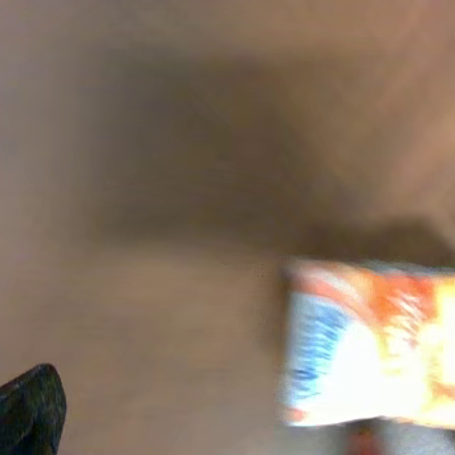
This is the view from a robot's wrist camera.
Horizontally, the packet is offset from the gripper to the right.
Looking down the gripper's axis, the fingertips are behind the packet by 45mm.
